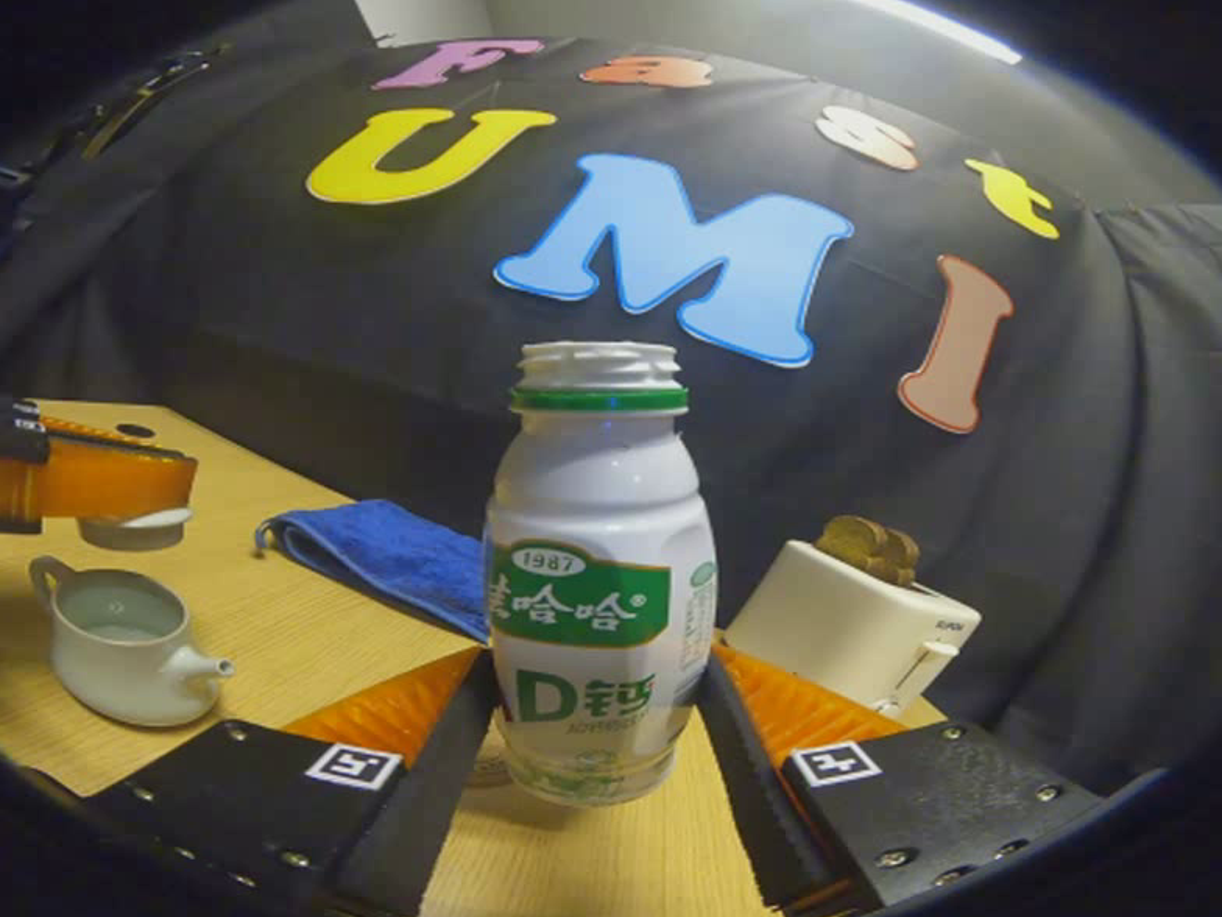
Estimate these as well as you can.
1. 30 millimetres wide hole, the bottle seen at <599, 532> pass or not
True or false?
False
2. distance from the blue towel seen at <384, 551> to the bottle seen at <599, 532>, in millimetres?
That's roughly 307 millimetres.
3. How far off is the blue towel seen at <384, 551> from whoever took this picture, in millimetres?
Depth: 360 millimetres.
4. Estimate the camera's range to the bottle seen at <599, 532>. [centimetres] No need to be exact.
10 centimetres or so.
